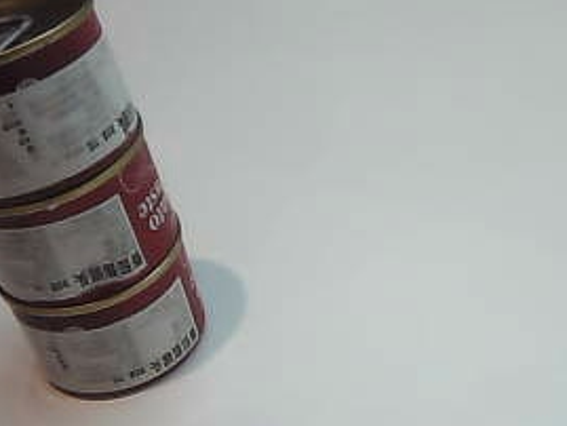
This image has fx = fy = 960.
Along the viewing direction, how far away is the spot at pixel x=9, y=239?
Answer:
That's 0.255 m.
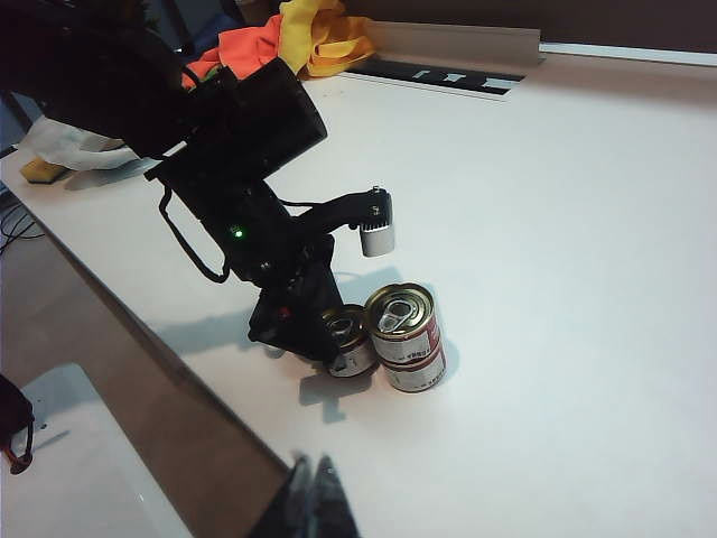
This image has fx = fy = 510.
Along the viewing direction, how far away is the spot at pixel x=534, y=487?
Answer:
That's 0.332 m.
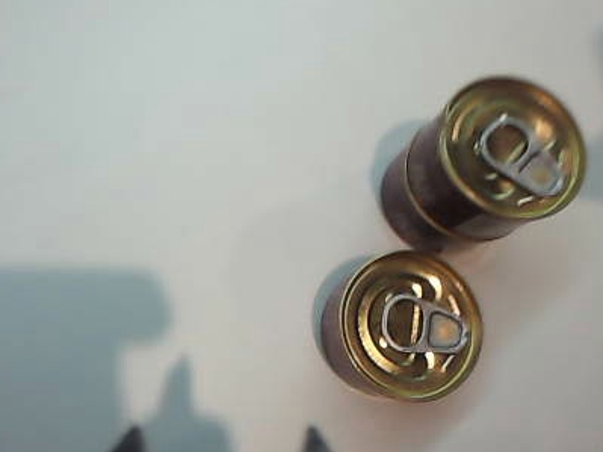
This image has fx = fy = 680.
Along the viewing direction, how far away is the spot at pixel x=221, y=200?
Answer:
That's 0.291 m.
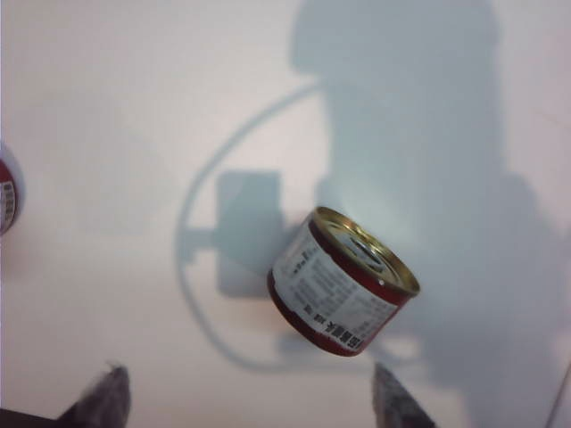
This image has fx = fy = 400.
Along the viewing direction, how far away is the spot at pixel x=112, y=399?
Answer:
That's 0.085 m.
